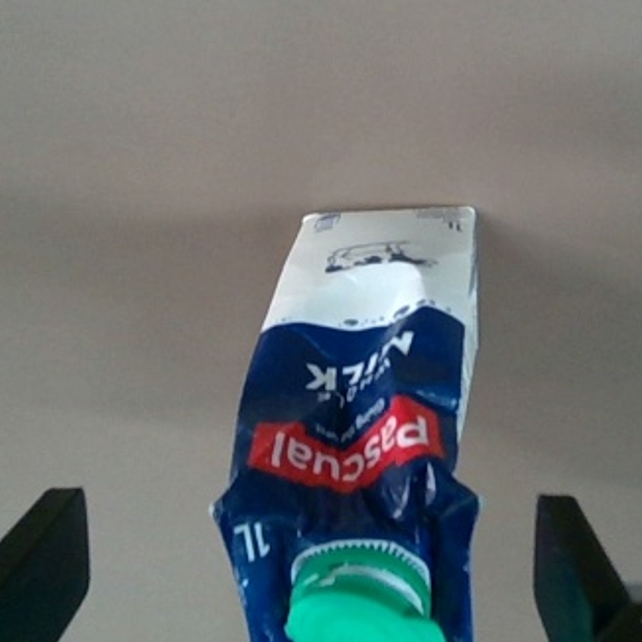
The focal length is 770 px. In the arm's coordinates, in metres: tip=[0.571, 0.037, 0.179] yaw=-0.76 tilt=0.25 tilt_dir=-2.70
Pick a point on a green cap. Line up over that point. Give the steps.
Green cap: at (361, 625)
Where the gripper would land: (318, 512)
Gap right in the picture: about 0.010 m
Gap up in the picture: about -0.015 m
Picture right, in the arm's axes = (cos(yaw), sin(yaw)) = (cos(-0.76), sin(-0.76)) = (0.725, -0.689)
Picture up, in the arm's axes = (-sin(yaw), cos(yaw)) = (0.689, 0.725)
Move = gap right * picture right + gap up * picture up = 0.010 * (0.725, -0.689) + (-0.015) * (0.689, 0.725) = (-0.003, -0.018) m
Goal = tip + move = (0.571, 0.037) + (-0.003, -0.018) = (0.568, 0.019) m
Distance to move = sqrt((-0.003)^2 + (-0.018)^2) = 0.018 m
Lined up to begin with (within 0.02 m)? 0.018 < 0.02, so yes
